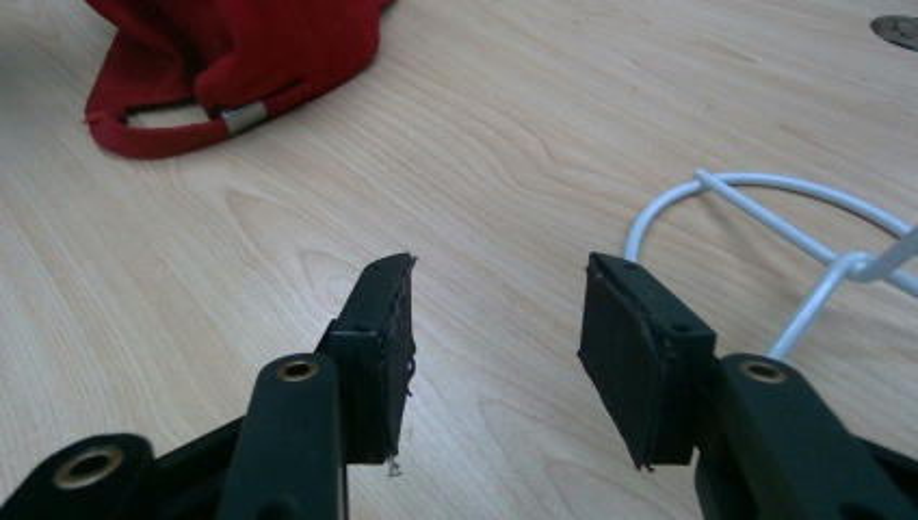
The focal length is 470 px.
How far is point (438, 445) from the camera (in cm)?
15.1
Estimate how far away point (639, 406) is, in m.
0.078
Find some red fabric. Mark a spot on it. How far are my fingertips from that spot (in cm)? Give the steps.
Where the fingertips would meet: at (495, 287), depth: about 11.2 cm
Red fabric: at (228, 53), depth: about 24.0 cm
Forward = object depth - fingertip depth = 24.0 - 11.2 = 12.8 cm
Right of the fingertips: about -12.7 cm
Down from the fingertips: about -11.2 cm
Distance = sqrt(forward^2 + right^2 + down^2) = sqrt(12.8^2 + (-12.7)^2 + (-11.2)^2) = 21.2 cm
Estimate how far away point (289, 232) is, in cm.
20.6
